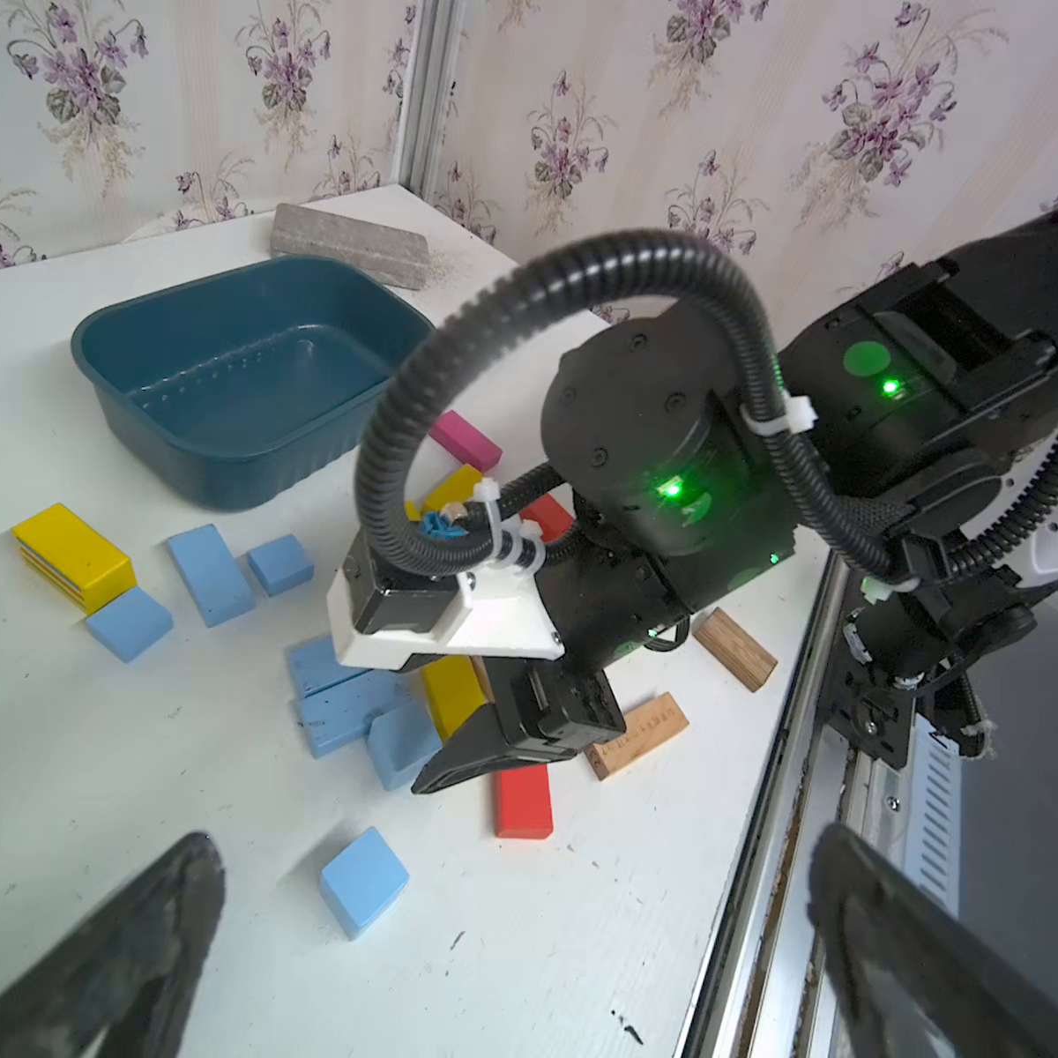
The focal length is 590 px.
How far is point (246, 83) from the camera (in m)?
0.616
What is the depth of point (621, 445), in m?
0.170
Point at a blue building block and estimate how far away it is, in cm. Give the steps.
Position in the image: (362, 879)
Edge pixels: (338, 855), (385, 909)
Apparent span = √((385 - 338)² + (909 - 855)²) = 72 px
True span ≈ 3.1 cm
Depth = focal length × true span / apparent span = 590 × 3.1 / 72 = 25.4 cm
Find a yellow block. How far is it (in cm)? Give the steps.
Position in the image: (68, 553)
Edge pixels: (31, 519), (118, 595)
Apparent span = √((118 - 31)² + (595 - 519)²) = 116 px
True span ≈ 6.3 cm
Depth = focal length × true span / apparent span = 590 × 6.3 / 116 = 32.0 cm
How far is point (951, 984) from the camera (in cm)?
6.6
